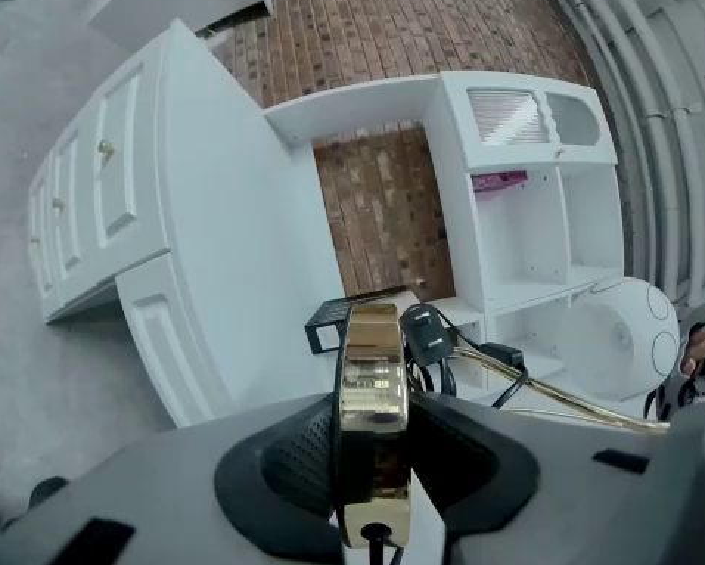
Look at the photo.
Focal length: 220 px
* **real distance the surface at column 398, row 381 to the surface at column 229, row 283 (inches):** 13.2
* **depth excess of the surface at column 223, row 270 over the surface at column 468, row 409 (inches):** 10.0
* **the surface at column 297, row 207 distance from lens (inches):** 29.8
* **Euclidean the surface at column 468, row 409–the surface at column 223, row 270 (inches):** 14.5
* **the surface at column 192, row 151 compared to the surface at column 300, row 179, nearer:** surface at column 192, row 151
